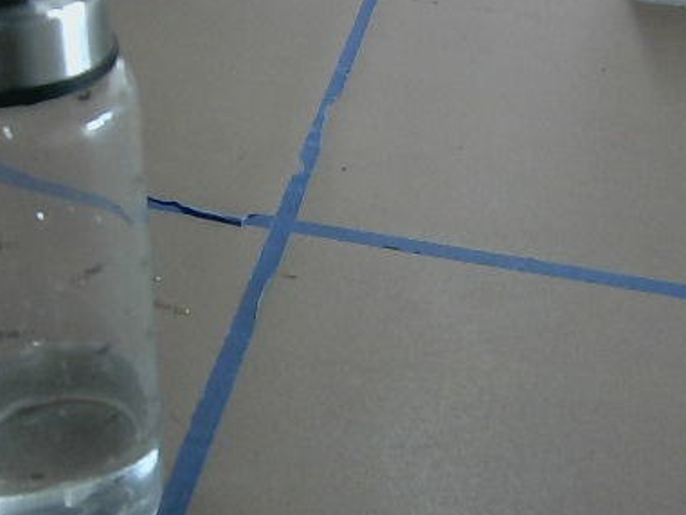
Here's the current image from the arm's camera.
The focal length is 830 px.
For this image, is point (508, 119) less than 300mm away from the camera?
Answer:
No.
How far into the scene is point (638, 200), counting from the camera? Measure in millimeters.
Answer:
~444mm.
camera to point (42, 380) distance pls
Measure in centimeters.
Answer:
~20cm.
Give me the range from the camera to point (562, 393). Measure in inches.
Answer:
~13in.
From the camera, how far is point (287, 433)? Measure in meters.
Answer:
~0.30m.
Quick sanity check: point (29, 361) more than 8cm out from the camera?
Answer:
Yes.
